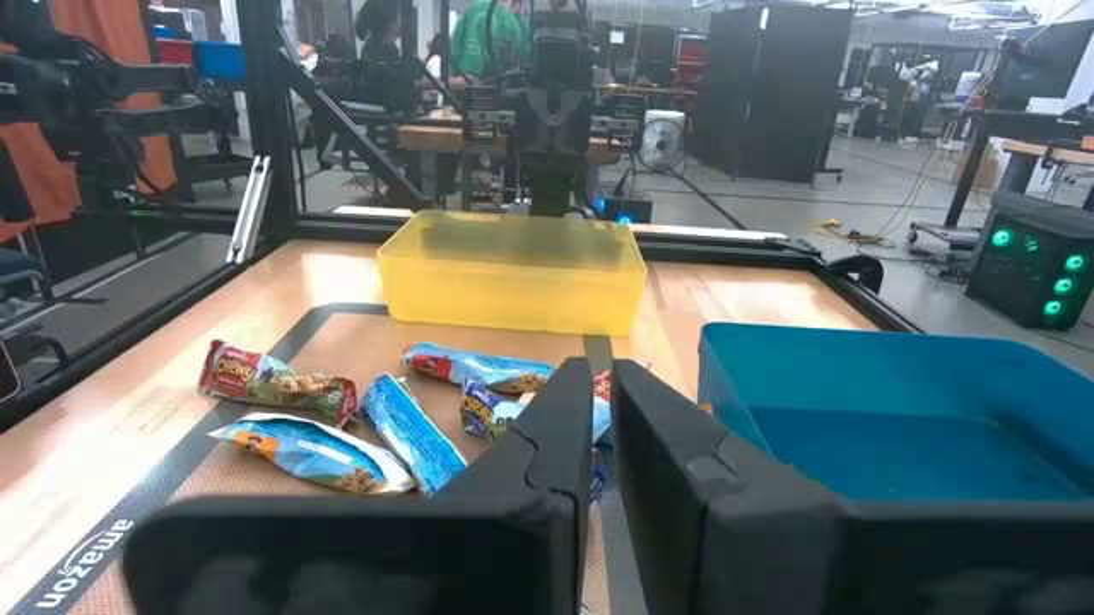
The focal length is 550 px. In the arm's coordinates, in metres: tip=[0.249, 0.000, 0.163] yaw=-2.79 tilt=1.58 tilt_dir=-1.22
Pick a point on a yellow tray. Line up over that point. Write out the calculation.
Yellow tray: pixel (481, 270)
Where the gripper would land: below the picture
Offset right in the picture: about -0.063 m
Offset up in the picture: about 0.399 m
Picture right, in the arm's axes = (cos(yaw), sin(yaw)) = (cos(-2.79), sin(-2.79)) = (-0.939, -0.344)
Picture up, in the arm's axes = (-sin(yaw), cos(yaw)) = (0.344, -0.939)
Move = offset right * picture right + offset up * picture up = -0.063 * (-0.939, -0.344) + 0.399 * (0.344, -0.939) = (0.196, -0.353) m
Goal = tip + move = (0.249, 0.000) + (0.196, -0.353) = (0.445, -0.353) m
Length of the move = sqrt(0.196^2 + (-0.353)^2) = 0.404 m
Lined up already (within 0.02 m)? 0.404 >= 0.02, so no
